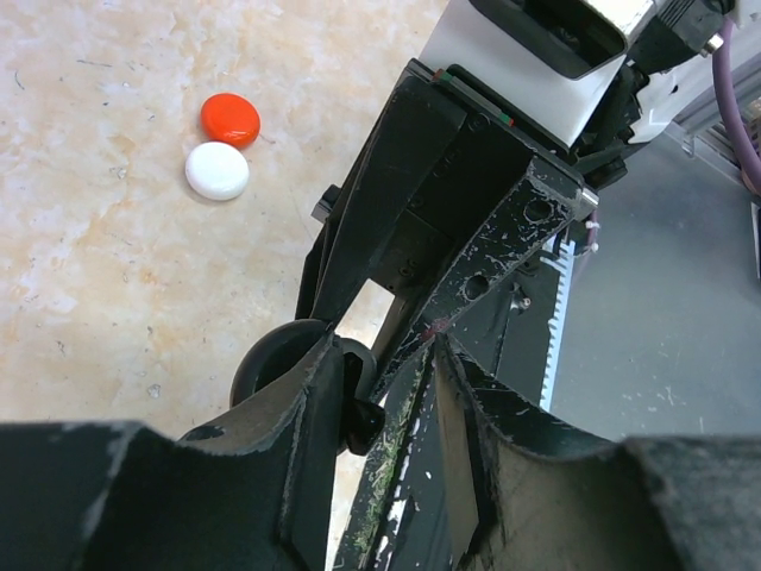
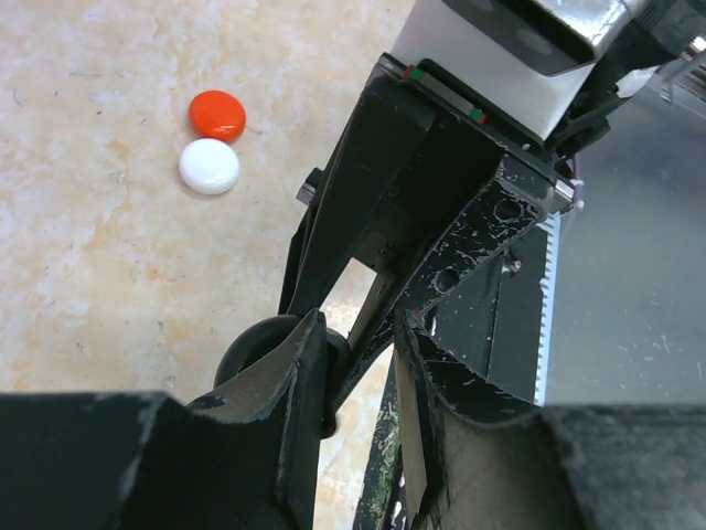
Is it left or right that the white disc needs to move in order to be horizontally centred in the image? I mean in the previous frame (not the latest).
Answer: Right
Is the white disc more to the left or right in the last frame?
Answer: Left
